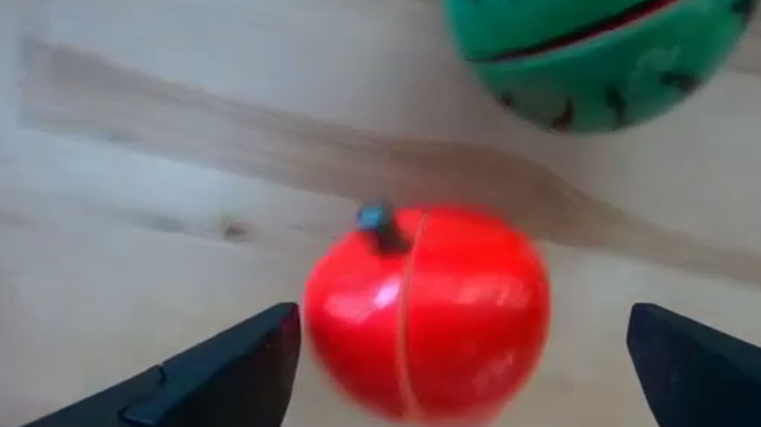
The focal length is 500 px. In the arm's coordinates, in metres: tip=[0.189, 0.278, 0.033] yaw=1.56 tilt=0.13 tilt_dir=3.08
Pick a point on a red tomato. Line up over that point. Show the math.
Red tomato: pixel (426, 314)
Where the gripper would land: (477, 329)
Error right in the image ≈ -0.011 m
Error up in the image ≈ 0.005 m
Image right, in the arm's axes = (cos(yaw), sin(yaw)) = (cos(1.56), sin(1.56)) = (0.011, 1.000)
Image up, in the arm's axes = (-sin(yaw), cos(yaw)) = (-1.000, 0.011)
Move = error right × image right + error up × image up = -0.011 × (0.011, 1.000) + 0.005 × (-1.000, 0.011) = (-0.005, -0.011) m
New position = tip + move = (0.189, 0.278) + (-0.005, -0.011) = (0.184, 0.267) m
Distance to move = √((-0.005)² + (-0.011)²) = 0.012 m
Lined up already (within 0.02 m)? 0.012 < 0.02, so yes
